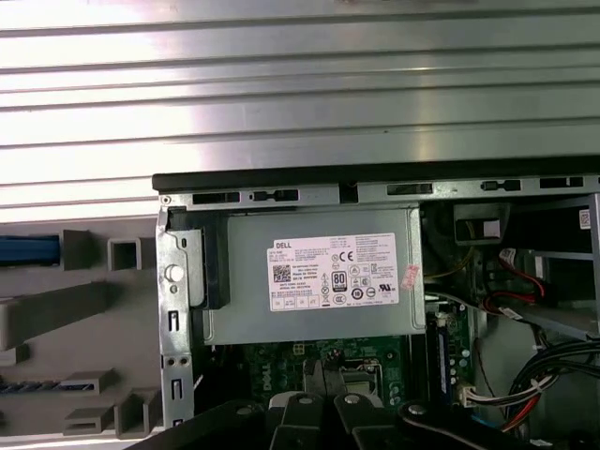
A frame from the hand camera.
**What's the z-distance of the power-supply box at x=319, y=280 from the camera?
1. 0.445m 2. 0.222m**
2

**What's the z-distance of the point at x=282, y=385 from the camera?
1. 0.595m 2. 0.126m 3. 0.211m 4. 0.355m**
4

**What's the z-distance of the point at x=578, y=184 from the camera?
1. 0.219m 2. 0.154m**
1

